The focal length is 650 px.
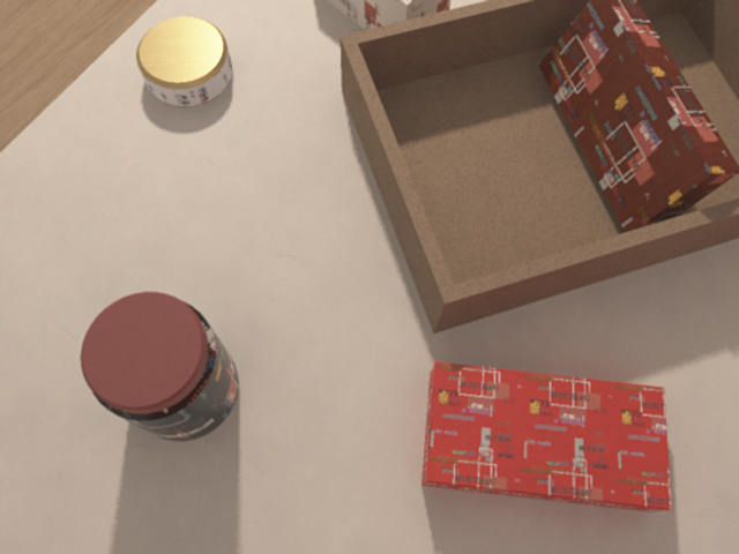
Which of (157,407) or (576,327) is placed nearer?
(157,407)

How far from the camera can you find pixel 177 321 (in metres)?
0.423

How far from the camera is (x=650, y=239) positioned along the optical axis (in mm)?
502

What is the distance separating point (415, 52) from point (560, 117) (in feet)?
0.505

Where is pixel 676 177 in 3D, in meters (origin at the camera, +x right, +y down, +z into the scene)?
(0.244, -0.079, 0.519)

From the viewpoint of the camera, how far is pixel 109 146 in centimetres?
61.0

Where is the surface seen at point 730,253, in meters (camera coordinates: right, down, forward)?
(0.322, -0.021, 0.582)

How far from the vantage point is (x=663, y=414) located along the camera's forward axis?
488 millimetres

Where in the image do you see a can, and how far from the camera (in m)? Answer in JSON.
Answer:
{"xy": [185, 61], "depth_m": 0.605}

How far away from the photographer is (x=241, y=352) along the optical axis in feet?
1.767

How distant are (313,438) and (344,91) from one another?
32.4cm

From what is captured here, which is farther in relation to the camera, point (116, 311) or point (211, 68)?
point (211, 68)

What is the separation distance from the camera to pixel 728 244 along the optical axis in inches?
23.05

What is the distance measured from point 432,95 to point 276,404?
0.330 meters

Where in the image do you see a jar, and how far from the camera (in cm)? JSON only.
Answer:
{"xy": [159, 366], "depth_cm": 41.1}

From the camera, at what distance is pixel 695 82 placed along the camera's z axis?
648mm

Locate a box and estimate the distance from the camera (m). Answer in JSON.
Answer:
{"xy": [546, 438], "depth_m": 0.479}

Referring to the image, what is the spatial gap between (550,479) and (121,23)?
1.446m

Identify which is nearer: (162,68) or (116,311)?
(116,311)

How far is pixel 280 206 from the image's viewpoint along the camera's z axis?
0.590 m
